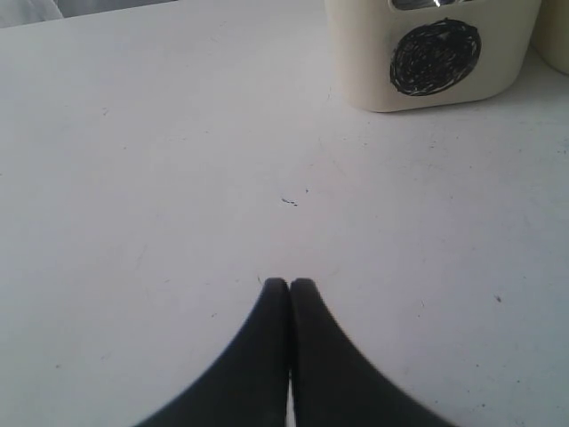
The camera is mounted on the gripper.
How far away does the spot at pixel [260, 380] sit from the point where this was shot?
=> 7.1 centimeters.
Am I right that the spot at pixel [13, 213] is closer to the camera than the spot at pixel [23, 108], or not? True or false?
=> True.
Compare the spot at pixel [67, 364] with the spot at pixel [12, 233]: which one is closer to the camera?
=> The spot at pixel [67, 364].
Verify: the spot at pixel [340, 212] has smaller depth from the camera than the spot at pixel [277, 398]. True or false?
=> False.
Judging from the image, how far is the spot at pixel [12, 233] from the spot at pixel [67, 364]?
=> 14.0 centimeters.
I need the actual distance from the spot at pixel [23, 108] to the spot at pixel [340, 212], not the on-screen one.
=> 38.8 centimeters.
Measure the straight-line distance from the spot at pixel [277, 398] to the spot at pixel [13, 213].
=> 36.4 centimeters.
